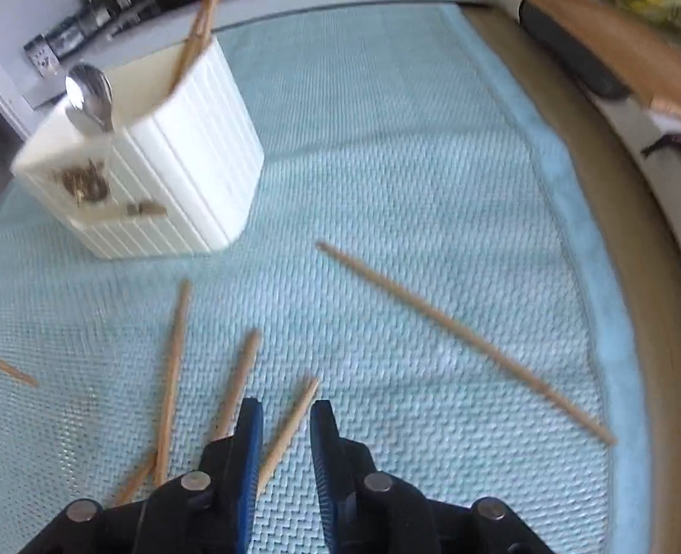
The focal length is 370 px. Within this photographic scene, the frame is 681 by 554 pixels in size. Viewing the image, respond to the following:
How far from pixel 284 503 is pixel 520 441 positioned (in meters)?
0.132

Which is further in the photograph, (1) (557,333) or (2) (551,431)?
(1) (557,333)

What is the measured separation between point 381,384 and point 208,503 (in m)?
0.142

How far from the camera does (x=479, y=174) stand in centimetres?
27.4

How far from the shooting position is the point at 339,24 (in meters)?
0.478

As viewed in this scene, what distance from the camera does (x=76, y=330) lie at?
0.819 feet

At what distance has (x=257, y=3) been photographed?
1.662 ft

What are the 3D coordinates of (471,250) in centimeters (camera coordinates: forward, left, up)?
(24.1, -8.8, 1.9)

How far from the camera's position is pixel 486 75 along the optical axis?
35.9cm

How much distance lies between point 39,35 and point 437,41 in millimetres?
864

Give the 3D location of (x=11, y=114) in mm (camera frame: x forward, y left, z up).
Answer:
(553, 734, 415)

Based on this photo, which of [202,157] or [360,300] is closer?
[202,157]

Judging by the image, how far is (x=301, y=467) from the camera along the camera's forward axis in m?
0.180

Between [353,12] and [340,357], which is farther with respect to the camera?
[353,12]

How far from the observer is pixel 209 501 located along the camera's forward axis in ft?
0.227

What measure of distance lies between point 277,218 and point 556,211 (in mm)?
214

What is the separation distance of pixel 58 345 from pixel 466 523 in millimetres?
320

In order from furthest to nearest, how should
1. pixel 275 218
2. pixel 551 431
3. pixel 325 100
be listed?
1. pixel 325 100
2. pixel 275 218
3. pixel 551 431

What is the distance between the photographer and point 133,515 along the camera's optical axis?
0.206 feet

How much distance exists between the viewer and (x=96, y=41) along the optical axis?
2.106 ft

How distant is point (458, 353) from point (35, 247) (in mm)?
436

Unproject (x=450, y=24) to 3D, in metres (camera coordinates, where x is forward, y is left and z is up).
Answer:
(0.446, -0.178, 0.375)

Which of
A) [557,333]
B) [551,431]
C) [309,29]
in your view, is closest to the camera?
[551,431]
